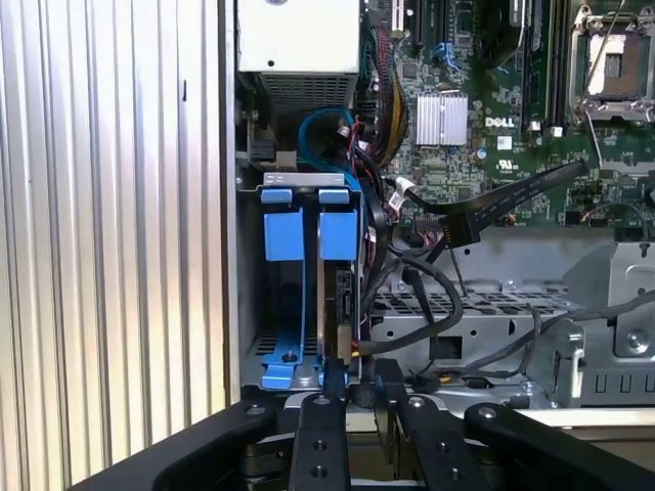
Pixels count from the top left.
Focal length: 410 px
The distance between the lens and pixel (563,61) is 0.344 meters.
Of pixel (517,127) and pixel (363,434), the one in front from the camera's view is pixel (363,434).
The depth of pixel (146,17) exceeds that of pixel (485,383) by 0.079 meters.
